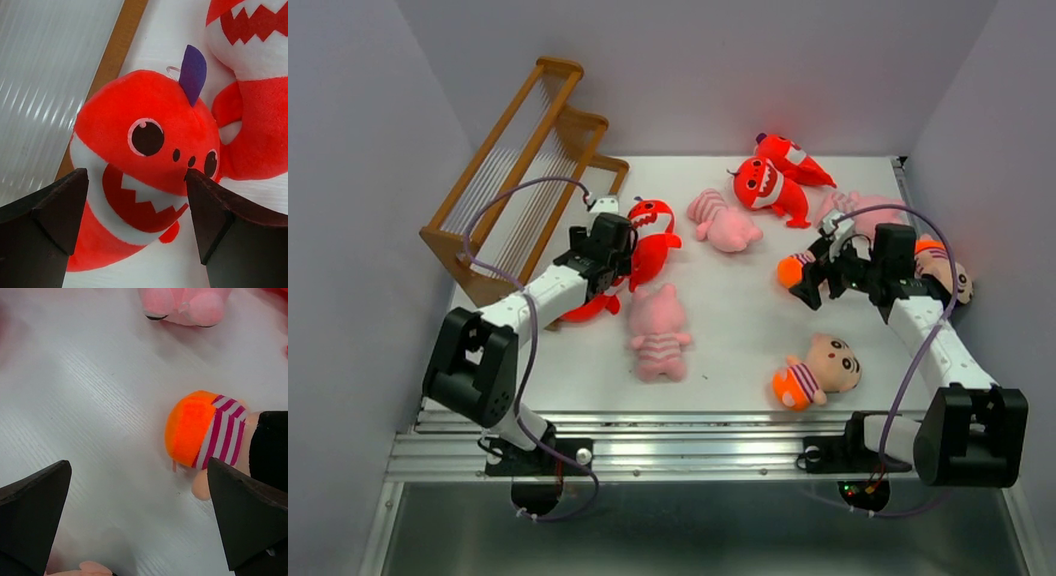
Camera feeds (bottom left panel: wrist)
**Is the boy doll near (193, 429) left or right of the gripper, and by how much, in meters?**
0.047 to the right

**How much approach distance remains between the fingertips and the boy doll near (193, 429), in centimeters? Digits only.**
5.7

